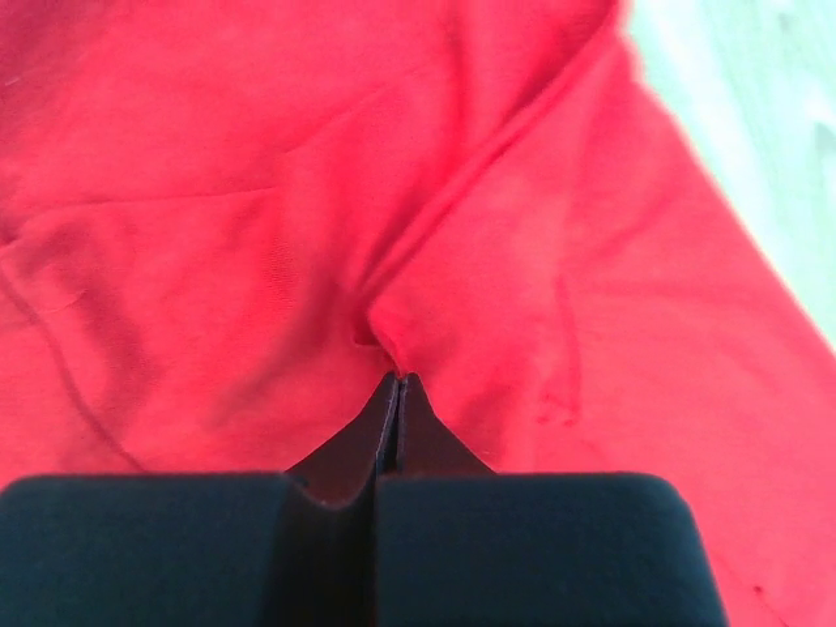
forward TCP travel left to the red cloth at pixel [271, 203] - 3.7 cm
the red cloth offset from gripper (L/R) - left by 3.6 cm
